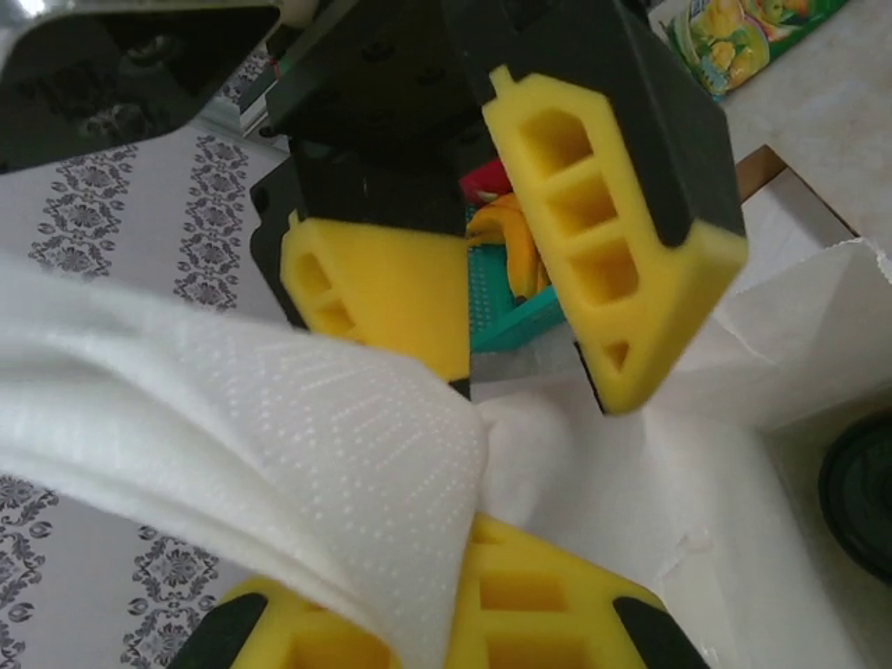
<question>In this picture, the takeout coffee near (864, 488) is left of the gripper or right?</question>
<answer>right</answer>
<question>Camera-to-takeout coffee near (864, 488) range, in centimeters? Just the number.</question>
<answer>27.6</answer>
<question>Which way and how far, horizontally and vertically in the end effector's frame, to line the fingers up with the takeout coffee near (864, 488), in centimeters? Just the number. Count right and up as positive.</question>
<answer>[21.6, -11.7]</answer>
